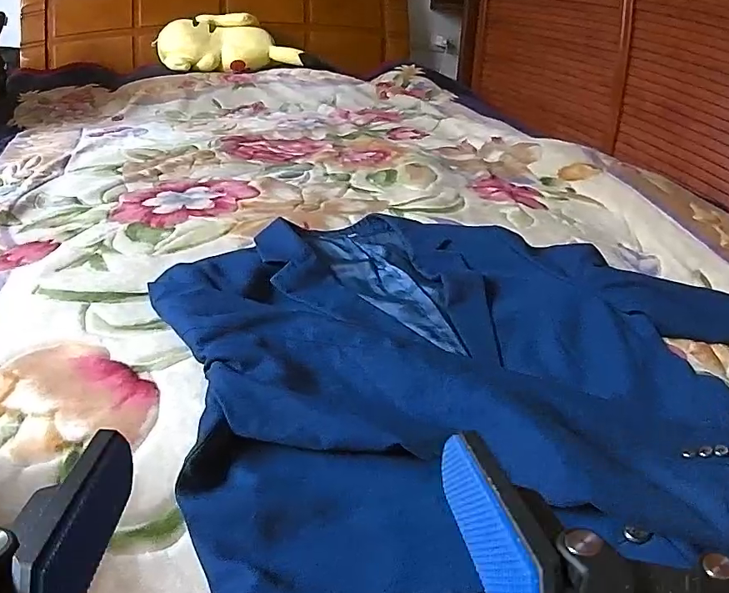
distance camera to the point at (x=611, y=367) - 412 millimeters
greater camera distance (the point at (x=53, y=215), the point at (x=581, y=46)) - The point at (x=581, y=46)
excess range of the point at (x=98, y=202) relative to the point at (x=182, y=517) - 378 millimeters
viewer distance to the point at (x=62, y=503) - 76 millimeters
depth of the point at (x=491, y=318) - 460 millimeters
